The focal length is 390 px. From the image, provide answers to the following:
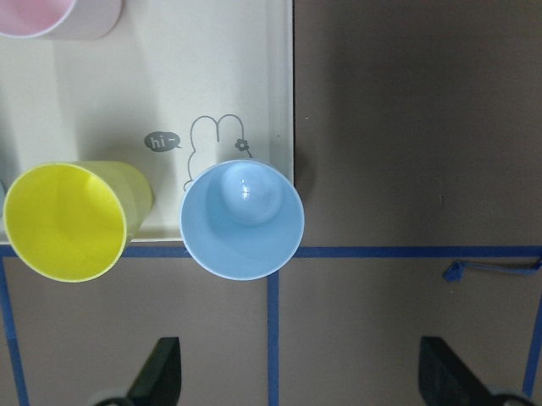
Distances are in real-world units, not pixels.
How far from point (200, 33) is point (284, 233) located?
16.0 cm

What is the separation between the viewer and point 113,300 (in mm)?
348

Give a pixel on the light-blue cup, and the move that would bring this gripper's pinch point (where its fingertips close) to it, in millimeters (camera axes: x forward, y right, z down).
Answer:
(243,218), offset (160, -37, -46)

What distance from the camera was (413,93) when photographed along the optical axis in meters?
0.300

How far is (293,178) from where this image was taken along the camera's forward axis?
0.311m

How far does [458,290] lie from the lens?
34.1 centimetres

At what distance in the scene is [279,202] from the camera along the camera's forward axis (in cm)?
31.3

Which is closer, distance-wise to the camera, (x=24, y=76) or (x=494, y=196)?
(x=24, y=76)

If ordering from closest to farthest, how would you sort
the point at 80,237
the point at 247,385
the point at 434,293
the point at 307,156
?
the point at 80,237 → the point at 307,156 → the point at 434,293 → the point at 247,385

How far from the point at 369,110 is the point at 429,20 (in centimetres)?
7.6

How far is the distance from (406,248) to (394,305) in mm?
54

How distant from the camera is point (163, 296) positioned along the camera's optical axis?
346 mm

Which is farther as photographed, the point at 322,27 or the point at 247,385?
the point at 247,385

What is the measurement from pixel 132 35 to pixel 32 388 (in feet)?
1.102

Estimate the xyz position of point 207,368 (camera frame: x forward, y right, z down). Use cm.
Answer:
(36.3, -6.1, 15.2)

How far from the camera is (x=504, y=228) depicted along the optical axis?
32.7cm

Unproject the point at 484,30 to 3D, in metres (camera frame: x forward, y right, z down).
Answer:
(0.288, 0.156, -0.128)

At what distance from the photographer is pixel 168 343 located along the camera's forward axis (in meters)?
0.137

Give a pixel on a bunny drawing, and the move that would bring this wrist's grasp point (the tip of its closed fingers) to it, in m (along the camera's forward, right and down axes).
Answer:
(216, 144), offset (0.151, -0.057, -0.105)
